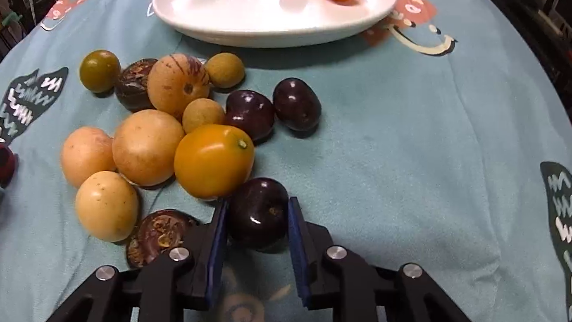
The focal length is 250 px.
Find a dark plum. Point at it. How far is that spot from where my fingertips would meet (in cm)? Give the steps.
Where the fingertips would meet: at (260, 211), depth ≈ 12.9 cm
Dark plum: at (257, 213), depth ≈ 10.7 cm
Ahead = object depth − fingertip depth = 10.7 − 12.9 = -2.2 cm
Right of the fingertips ≈ -0.2 cm
Down from the fingertips ≈ -0.6 cm
Distance = √(ahead² + right² + down²) = √((-2.2)² + (-0.2)² + (-0.6)²) = 2.3 cm
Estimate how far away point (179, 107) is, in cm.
14.9
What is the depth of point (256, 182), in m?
0.116
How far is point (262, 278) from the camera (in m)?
0.110
